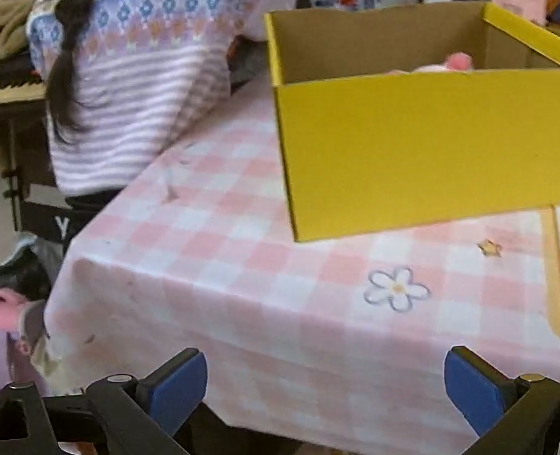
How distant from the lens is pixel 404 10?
40.8cm

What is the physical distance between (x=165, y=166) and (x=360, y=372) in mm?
272

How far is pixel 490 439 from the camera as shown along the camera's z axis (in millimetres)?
67

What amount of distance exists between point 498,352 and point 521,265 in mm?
76

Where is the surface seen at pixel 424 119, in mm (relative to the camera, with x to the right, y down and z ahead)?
(86, -66, 258)

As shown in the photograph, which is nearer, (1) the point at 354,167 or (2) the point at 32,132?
(1) the point at 354,167

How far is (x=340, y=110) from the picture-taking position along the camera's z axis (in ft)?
0.833

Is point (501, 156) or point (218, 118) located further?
point (218, 118)

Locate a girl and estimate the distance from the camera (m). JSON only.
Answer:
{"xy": [142, 25], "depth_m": 0.423}

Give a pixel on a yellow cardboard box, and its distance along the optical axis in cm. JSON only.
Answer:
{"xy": [437, 141], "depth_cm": 26.9}

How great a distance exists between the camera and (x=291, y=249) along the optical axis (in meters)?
0.311

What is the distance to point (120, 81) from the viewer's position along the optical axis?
44.2cm

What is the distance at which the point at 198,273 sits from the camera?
1.004ft

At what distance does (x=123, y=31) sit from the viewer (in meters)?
0.423

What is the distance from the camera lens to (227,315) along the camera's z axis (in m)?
0.294

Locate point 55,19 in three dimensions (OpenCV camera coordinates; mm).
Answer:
(-253, -229, 421)

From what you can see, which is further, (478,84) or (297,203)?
(297,203)

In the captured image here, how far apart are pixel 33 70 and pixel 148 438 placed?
93.1cm

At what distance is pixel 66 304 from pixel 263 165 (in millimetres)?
218
